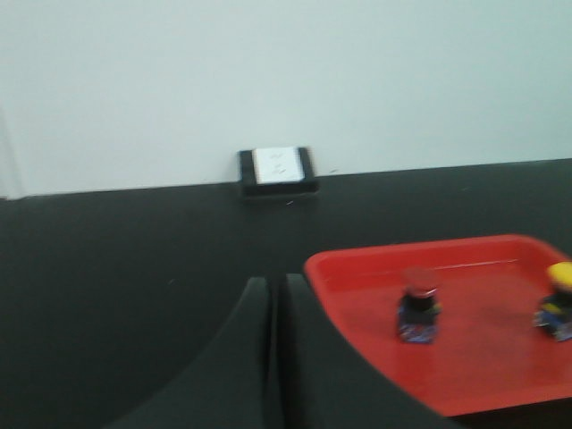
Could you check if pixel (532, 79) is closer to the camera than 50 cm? Nope.
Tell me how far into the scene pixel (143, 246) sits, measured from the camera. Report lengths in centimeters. 68.1 cm.
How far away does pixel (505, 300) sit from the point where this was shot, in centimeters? 53.9 cm.
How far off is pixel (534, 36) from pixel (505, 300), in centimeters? 63.3 cm.
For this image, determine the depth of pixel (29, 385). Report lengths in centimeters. 43.5 cm.
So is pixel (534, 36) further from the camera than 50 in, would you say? Nope.
